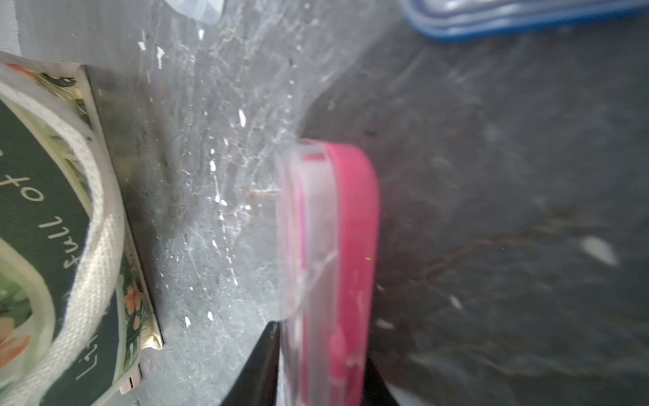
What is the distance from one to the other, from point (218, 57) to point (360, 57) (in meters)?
0.074

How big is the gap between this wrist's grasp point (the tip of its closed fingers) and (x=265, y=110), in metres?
0.090

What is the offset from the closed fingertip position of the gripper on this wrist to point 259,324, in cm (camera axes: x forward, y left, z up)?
(3.9, 3.3, -1.6)

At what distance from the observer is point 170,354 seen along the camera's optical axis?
263 mm

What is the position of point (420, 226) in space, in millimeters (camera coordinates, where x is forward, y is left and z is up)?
(68, -31, -6)

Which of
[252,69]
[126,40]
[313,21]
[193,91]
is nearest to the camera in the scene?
[313,21]

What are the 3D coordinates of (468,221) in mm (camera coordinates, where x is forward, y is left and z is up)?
(61, -41, -5)

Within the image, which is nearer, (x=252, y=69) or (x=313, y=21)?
(x=313, y=21)

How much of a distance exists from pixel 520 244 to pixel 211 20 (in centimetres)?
13.9

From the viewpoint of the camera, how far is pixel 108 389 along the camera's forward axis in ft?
0.663

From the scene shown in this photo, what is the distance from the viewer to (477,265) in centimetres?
6.1

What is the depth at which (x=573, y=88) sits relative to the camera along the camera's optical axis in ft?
0.149

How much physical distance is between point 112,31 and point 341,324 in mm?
245

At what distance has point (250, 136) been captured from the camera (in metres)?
0.105

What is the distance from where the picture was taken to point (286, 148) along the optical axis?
93 millimetres

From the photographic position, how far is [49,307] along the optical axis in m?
0.158

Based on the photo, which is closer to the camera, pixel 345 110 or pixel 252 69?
pixel 345 110

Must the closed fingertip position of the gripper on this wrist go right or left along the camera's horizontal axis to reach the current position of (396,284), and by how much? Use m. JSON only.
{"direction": "right", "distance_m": 0.026}

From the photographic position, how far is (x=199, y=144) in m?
0.131

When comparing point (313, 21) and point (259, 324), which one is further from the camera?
point (259, 324)

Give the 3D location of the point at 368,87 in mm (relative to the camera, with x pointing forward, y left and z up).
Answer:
(69, -16, 33)

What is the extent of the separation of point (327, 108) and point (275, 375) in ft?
0.285

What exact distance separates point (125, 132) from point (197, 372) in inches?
8.58

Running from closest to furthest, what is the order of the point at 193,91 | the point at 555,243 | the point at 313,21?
the point at 555,243 → the point at 313,21 → the point at 193,91

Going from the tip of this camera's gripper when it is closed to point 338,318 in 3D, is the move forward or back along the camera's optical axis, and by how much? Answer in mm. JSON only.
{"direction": "back", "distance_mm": 36}

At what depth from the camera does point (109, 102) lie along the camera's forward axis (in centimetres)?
20.5

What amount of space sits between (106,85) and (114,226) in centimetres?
12.6
